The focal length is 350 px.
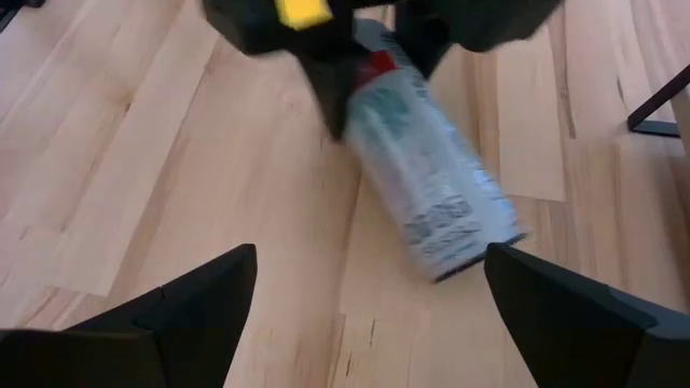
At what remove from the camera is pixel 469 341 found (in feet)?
0.632

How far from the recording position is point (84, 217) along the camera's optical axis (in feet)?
0.757

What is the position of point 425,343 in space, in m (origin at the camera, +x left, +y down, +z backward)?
(-0.046, 0.082, -0.193)

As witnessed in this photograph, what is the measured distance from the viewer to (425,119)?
0.592ft

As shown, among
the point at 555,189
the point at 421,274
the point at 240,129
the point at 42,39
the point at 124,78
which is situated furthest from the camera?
the point at 42,39

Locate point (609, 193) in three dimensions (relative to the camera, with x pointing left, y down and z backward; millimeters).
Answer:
(-176, -2, -228)

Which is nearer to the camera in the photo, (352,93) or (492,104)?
(352,93)

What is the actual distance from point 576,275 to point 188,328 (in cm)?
8.6

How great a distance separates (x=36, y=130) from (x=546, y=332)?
34.5cm

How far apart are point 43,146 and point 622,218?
40.7cm

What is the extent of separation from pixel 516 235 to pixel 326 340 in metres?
0.115

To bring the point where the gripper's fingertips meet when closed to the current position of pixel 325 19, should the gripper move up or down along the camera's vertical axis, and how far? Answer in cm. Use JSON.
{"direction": "up", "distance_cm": 9.0}

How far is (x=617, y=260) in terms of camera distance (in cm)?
20.9

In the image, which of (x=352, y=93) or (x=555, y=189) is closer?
(x=352, y=93)

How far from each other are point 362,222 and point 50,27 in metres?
0.339

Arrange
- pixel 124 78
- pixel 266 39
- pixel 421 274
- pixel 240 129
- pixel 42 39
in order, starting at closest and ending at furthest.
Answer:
pixel 266 39, pixel 421 274, pixel 240 129, pixel 124 78, pixel 42 39

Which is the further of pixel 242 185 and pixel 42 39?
pixel 42 39

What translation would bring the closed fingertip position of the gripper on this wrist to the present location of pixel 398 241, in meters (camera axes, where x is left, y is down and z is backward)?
(-0.024, 0.010, -0.109)

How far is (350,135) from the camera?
200 millimetres

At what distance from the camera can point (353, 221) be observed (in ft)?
0.735

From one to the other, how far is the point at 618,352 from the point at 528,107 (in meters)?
0.236

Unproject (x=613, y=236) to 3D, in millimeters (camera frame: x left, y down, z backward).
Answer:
(-170, 25, -215)

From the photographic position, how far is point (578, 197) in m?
0.227

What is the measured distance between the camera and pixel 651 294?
0.200m

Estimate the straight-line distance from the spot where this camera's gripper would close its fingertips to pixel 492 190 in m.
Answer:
0.089

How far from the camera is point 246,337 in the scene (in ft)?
0.644

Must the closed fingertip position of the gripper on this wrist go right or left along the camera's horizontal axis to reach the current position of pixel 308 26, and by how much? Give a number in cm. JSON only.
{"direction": "left", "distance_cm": 2.4}
